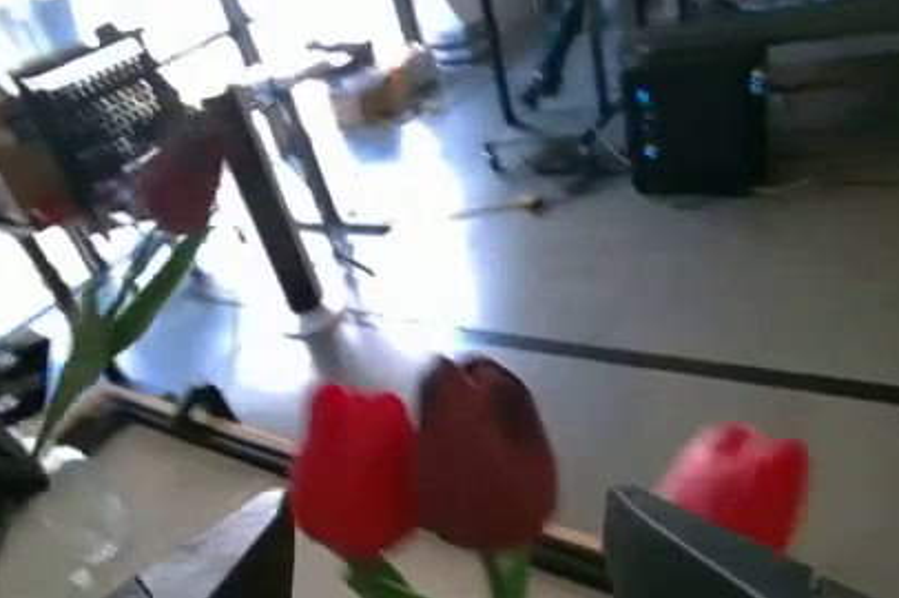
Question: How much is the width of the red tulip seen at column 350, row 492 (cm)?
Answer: about 2.7 cm

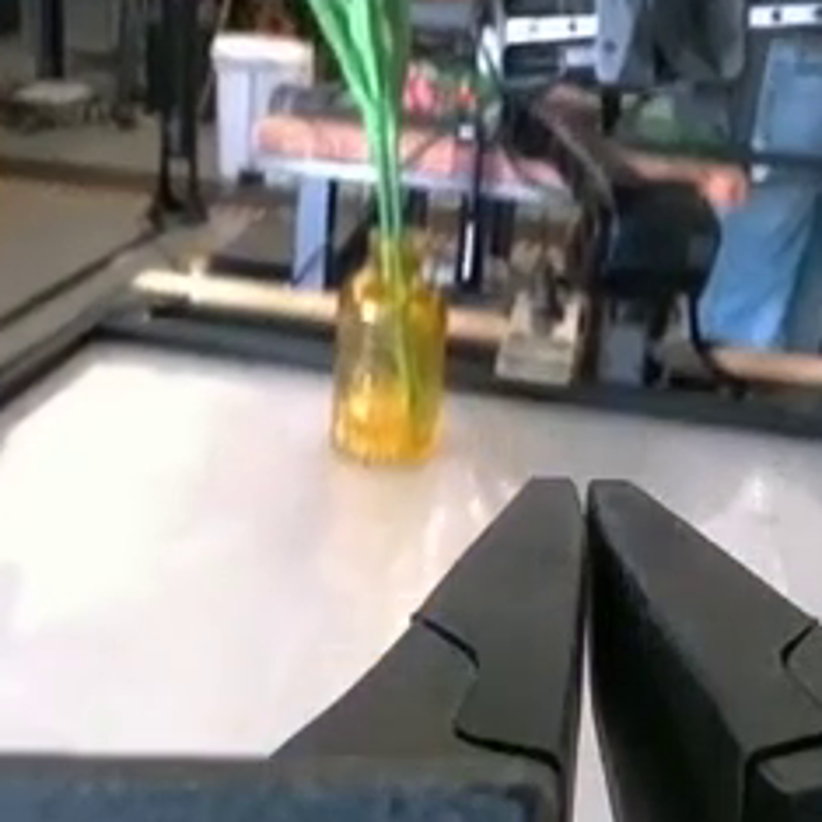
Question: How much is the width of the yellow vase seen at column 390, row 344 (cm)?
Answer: about 6.2 cm

